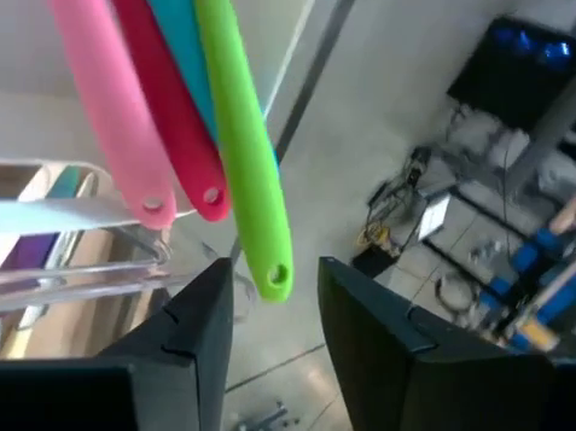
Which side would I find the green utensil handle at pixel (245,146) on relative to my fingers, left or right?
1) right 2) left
2
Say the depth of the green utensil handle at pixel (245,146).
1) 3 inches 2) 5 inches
2
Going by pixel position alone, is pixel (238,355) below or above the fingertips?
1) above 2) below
2
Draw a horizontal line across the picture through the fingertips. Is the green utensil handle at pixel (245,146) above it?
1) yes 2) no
1
